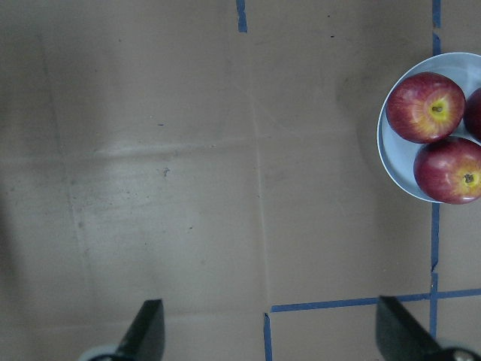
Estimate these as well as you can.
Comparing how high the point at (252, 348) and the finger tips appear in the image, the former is lower.
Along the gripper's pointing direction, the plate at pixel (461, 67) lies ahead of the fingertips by 0.286 m.
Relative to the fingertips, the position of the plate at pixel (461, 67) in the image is higher.
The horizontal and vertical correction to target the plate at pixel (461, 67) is 0.256 m right and 0.166 m up.
